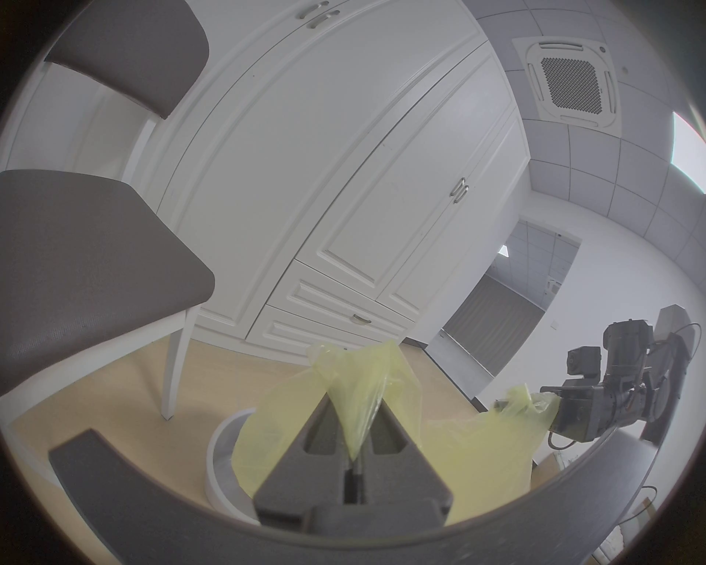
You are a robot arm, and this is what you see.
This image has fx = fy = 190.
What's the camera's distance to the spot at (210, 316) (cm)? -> 52.8 cm
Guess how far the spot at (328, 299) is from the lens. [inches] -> 27.4 in
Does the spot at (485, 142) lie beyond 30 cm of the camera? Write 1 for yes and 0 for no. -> 1
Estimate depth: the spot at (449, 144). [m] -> 0.573 m
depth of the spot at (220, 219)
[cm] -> 41.7 cm
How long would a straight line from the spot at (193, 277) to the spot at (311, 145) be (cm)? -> 42.2 cm
